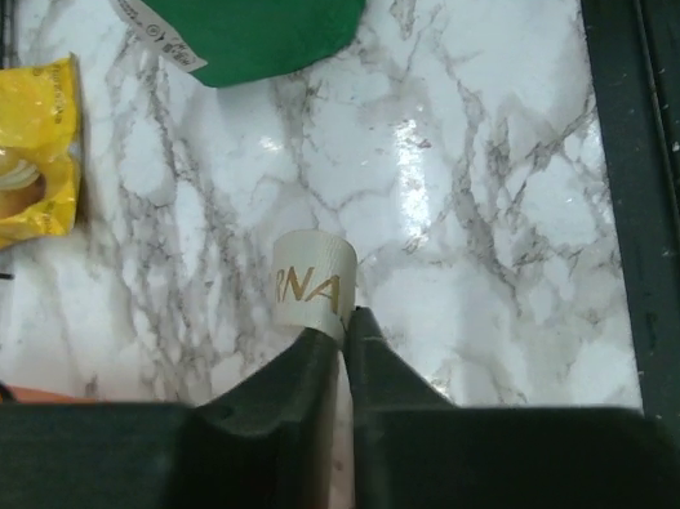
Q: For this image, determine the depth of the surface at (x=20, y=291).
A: ~430 millimetres
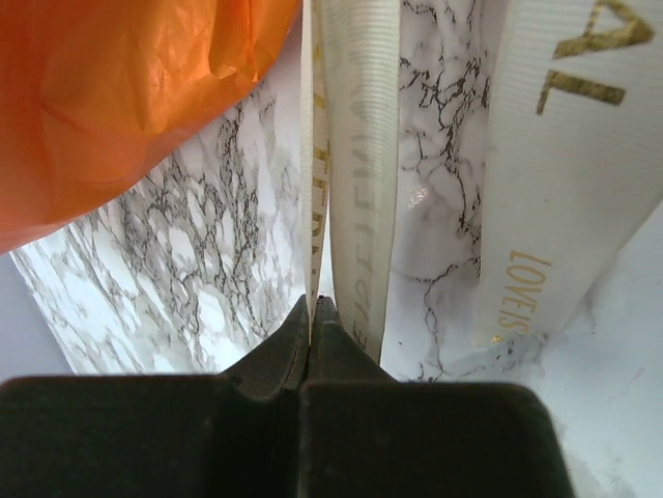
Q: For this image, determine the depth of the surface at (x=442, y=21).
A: ~106 millimetres
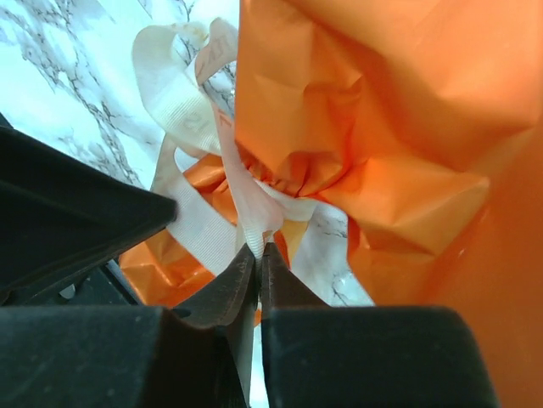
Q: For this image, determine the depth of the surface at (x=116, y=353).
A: ~31 millimetres
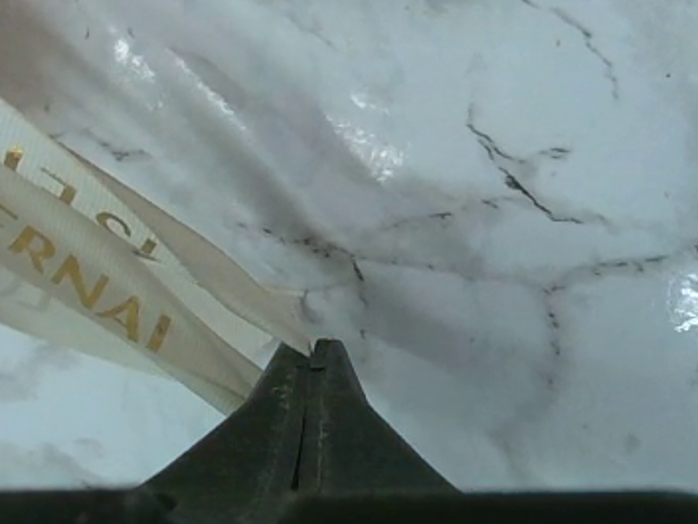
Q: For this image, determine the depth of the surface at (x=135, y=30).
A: ~163 millimetres
